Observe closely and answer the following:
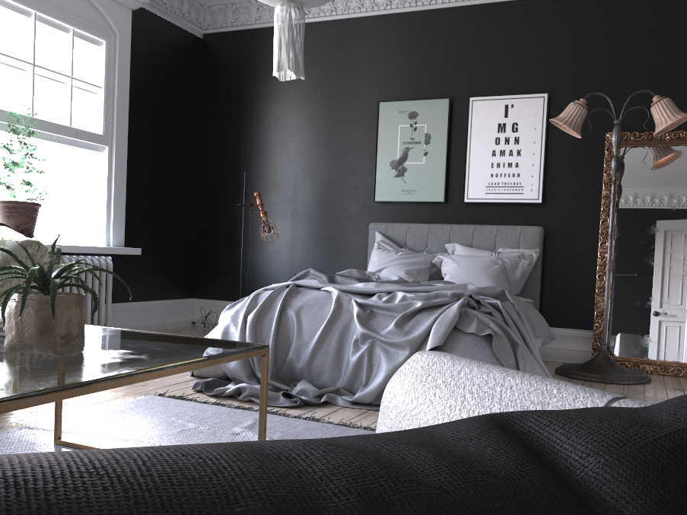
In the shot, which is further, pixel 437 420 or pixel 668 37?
pixel 668 37

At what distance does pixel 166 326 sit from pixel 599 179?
16.1ft

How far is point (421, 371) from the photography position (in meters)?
0.88

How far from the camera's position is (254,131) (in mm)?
7931

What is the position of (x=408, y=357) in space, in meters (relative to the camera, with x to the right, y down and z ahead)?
(0.39, 0.61, 4.10)

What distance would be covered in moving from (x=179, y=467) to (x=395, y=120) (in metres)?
7.08

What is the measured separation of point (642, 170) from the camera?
621cm

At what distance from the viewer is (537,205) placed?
6633 mm

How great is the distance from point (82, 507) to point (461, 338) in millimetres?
3957

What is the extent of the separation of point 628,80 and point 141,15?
16.2 ft

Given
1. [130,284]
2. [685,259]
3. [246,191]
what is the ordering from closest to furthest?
[685,259] < [130,284] < [246,191]

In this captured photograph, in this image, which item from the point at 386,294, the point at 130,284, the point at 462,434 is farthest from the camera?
the point at 130,284

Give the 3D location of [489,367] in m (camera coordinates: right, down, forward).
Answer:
(0.17, 0.13, 0.79)

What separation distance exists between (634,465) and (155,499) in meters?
0.26

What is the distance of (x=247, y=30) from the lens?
7.99 m

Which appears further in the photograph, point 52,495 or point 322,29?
point 322,29

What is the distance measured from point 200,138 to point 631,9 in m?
4.86

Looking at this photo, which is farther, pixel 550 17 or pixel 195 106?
pixel 195 106

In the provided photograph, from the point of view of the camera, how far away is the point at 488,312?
14.1ft

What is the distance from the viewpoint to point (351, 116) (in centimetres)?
744

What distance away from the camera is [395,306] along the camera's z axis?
4350mm

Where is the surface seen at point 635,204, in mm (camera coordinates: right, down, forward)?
(2673, -486, 6204)

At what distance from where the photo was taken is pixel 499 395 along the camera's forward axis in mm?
727
